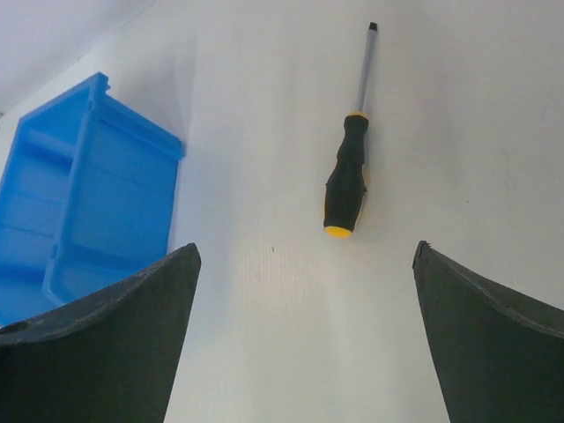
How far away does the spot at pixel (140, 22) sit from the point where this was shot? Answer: 54.8 cm
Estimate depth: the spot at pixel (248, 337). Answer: 30.2 cm
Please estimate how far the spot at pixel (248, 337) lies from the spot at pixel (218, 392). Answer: 5.0 cm
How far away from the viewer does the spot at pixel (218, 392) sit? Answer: 30.2 cm
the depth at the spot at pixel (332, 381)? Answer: 25.3 cm
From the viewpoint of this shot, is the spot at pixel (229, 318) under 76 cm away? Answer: yes
